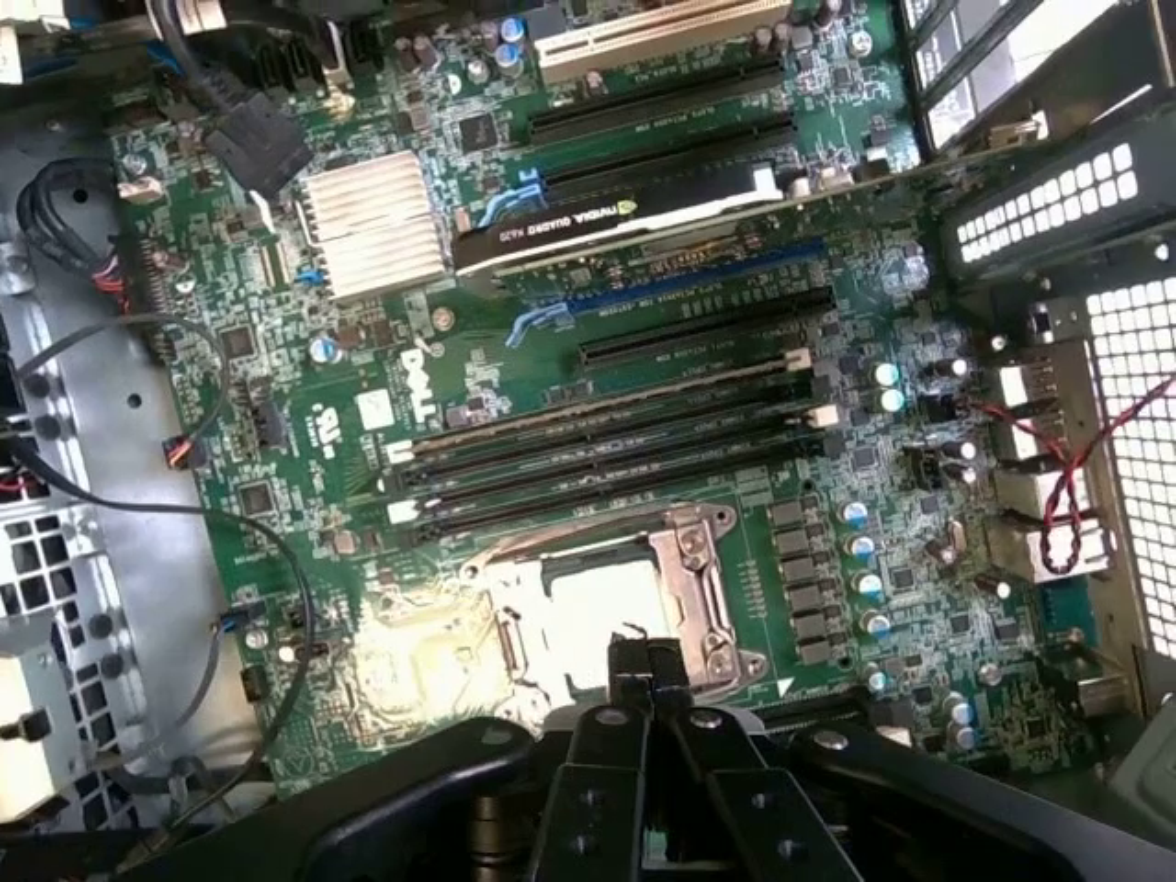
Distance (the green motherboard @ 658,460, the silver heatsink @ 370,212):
13.5 centimetres
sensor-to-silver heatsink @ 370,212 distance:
25.3 centimetres
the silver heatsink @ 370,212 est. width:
4.3 centimetres
